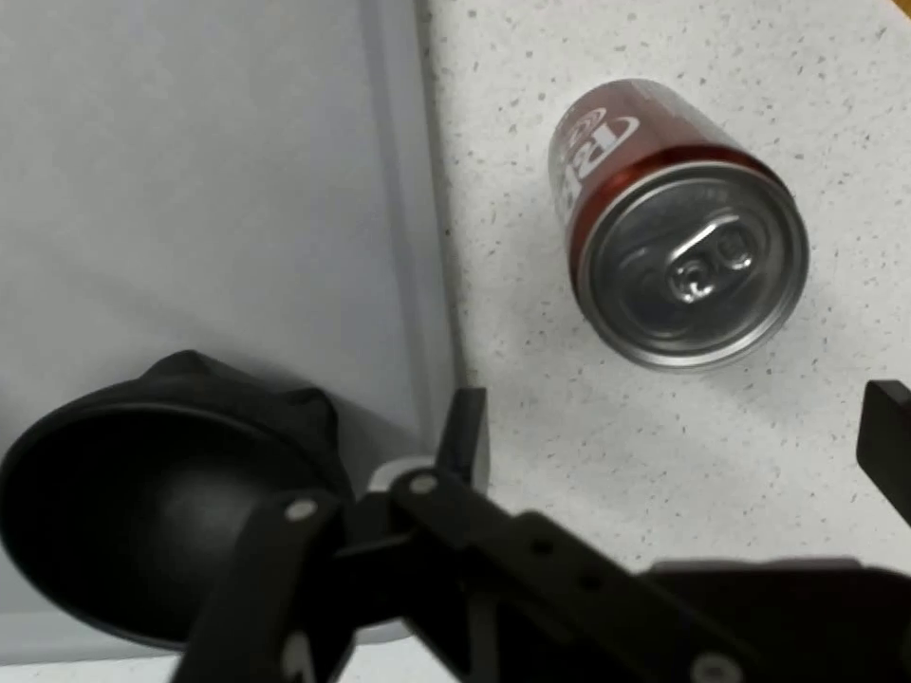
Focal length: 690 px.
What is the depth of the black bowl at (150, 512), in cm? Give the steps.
True size ≈ 11.5 cm
Opposite edges: (41, 593), (276, 388)
Size in pixels = √((276 - 41)² + (593 - 388)²) = 312 px
Depth = focal length · true size / size in pixels = 690 · 11.5 / 312 = 25.4 cm
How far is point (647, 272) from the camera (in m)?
0.17
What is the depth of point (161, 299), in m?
0.27
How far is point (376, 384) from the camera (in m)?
0.29
